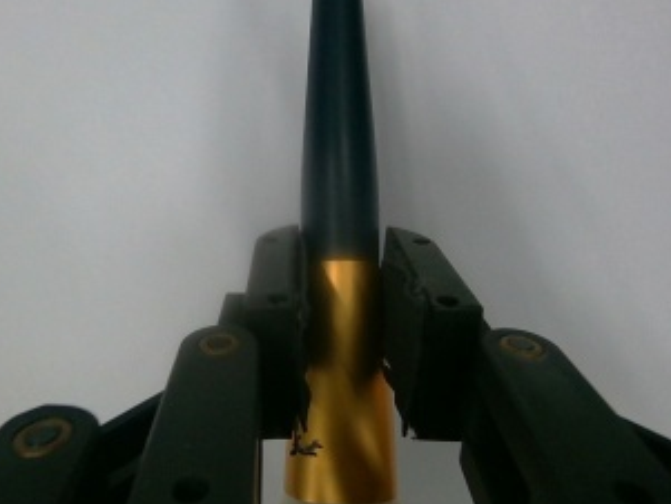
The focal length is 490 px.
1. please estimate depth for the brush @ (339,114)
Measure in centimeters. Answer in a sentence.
I'd say 9.2 cm.
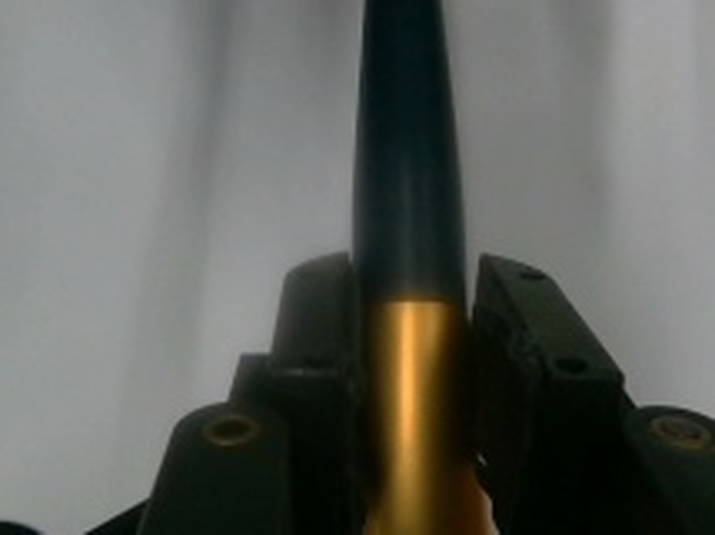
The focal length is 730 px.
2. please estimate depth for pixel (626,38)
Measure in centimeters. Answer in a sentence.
I'd say 23.1 cm.
